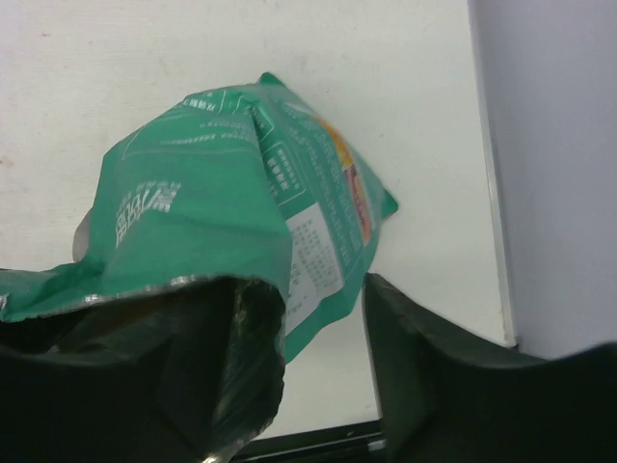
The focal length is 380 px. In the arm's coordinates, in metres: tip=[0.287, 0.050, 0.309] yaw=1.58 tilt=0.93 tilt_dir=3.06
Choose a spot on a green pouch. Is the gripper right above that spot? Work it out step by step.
Green pouch: pixel (238, 185)
Where the gripper would land: (271, 259)
Error right in the picture ≈ -0.024 m
Error up in the picture ≈ 0.037 m
Picture right, in the arm's axes = (cos(yaw), sin(yaw)) = (cos(1.58), sin(1.58)) = (-0.009, 1.000)
Picture up, in the arm's axes = (-sin(yaw), cos(yaw)) = (-1.000, -0.009)
Move = error right × picture right + error up × picture up = -0.024 × (-0.009, 1.000) + 0.037 × (-1.000, -0.009) = (-0.037, -0.024) m
New position = tip + move = (0.287, 0.050) + (-0.037, -0.024) = (0.250, 0.026) m
Distance to move = √((-0.037)² + (-0.024)²) = 0.044 m
Lined up (within 0.02 m)? 0.044 ≥ 0.02, so no
